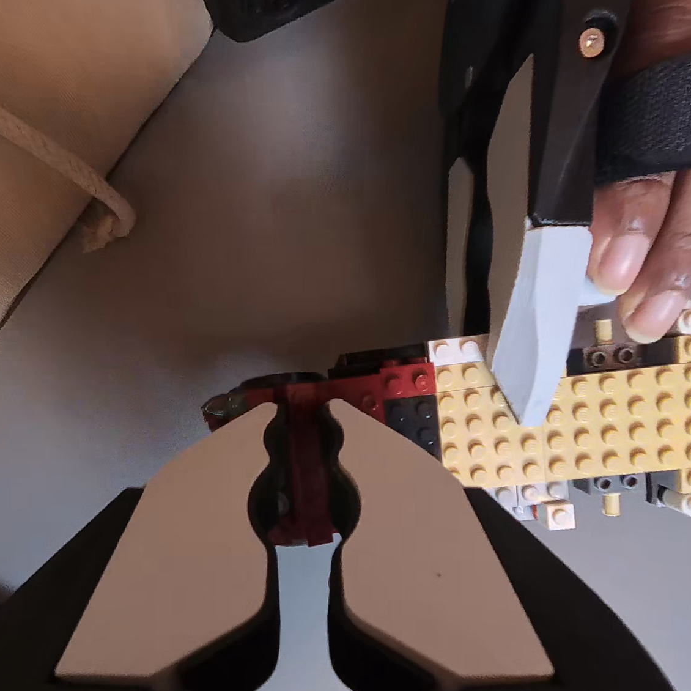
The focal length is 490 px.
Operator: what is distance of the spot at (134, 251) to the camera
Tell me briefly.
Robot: I'd say 22.8 cm.
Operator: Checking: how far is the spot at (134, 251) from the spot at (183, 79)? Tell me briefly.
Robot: About 8.2 cm, straight-line.
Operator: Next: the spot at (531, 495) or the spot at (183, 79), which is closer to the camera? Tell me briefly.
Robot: The spot at (531, 495), it seems.
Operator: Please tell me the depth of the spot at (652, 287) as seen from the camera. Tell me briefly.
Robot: The depth is 14.1 cm.
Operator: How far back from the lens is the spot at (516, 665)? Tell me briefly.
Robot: 5.9 cm, roughly.
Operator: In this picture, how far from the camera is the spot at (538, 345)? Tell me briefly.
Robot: Approximately 13.8 cm.
